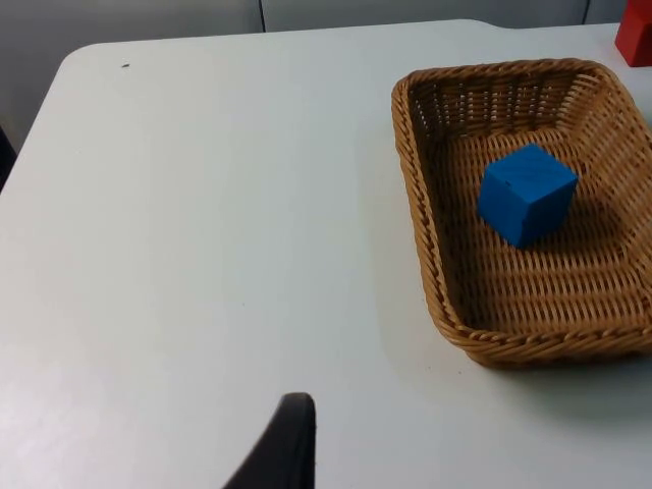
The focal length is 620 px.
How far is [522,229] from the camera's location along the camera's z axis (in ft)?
1.600

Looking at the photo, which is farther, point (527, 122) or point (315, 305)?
point (527, 122)

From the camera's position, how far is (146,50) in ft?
2.494

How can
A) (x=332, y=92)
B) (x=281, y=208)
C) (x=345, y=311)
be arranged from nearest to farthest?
(x=345, y=311)
(x=281, y=208)
(x=332, y=92)

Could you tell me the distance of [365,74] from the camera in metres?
0.698

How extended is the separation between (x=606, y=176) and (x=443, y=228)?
0.148m

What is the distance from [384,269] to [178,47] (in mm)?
425

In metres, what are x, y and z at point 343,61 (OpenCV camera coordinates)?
(0.016, -0.223, 0.719)

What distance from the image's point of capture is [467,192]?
0.555m

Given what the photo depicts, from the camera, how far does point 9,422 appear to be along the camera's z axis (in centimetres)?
44.5

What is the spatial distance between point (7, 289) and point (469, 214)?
1.289 feet

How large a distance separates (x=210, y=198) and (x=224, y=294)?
11.7 cm

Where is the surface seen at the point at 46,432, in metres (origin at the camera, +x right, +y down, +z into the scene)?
(-0.197, 0.123, 0.438)

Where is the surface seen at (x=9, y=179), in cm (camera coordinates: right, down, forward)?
(-31.3, -7.4, 61.7)

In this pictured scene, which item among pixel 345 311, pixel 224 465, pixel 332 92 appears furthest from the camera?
pixel 332 92

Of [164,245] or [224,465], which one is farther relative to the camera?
[164,245]

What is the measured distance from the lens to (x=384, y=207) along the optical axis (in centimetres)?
56.1

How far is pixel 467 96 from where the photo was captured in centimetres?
58.3

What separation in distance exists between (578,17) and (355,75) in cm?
32.1

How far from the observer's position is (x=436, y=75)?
0.570m

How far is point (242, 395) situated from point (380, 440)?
10.3 centimetres

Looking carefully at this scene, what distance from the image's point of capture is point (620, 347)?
1.297 feet

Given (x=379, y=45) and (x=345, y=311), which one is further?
(x=379, y=45)
